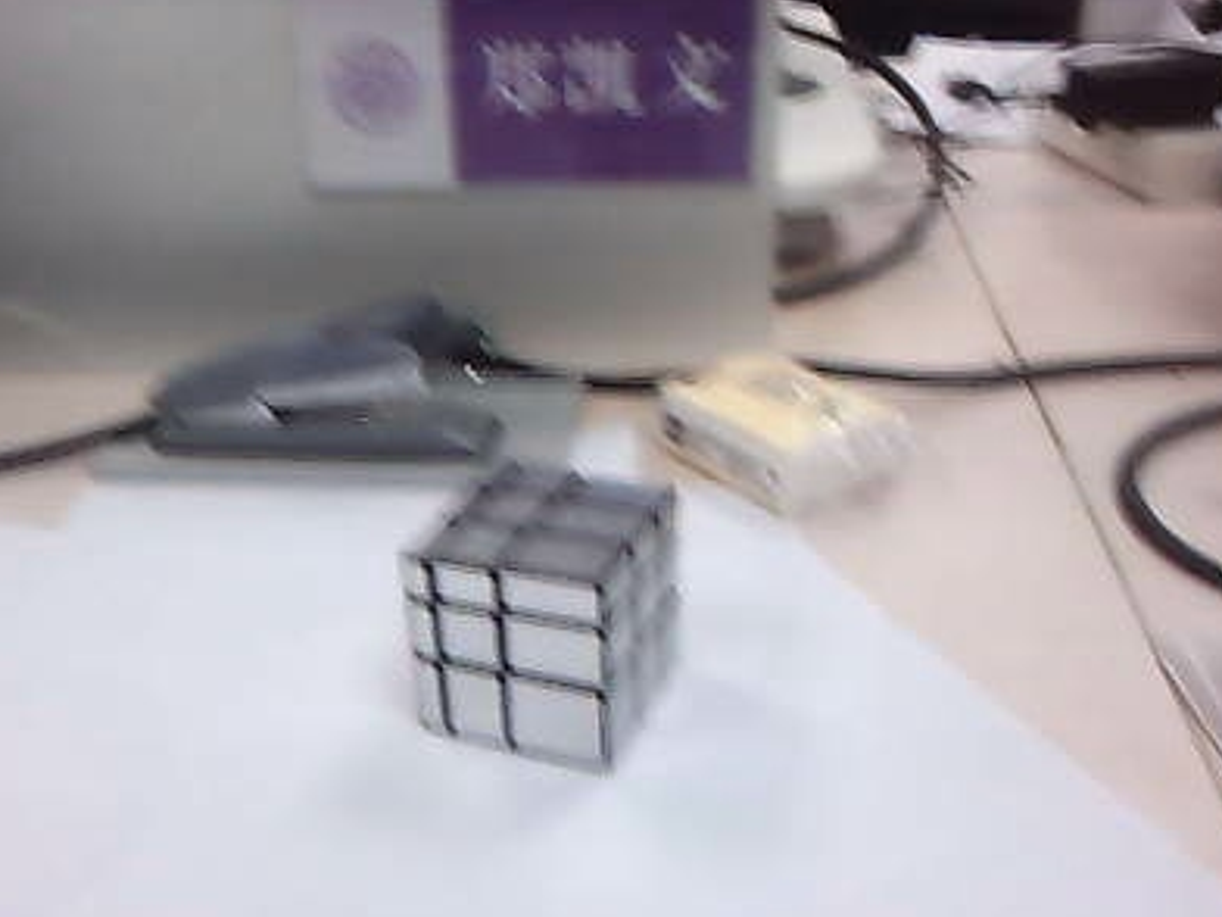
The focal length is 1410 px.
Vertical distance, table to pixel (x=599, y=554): 6.0 cm.
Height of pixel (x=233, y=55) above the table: 13.6 cm.
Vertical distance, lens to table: 24.9 cm.
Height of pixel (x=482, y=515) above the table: 5.9 cm.
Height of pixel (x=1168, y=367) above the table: 0.0 cm.
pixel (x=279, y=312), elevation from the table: 2.6 cm.
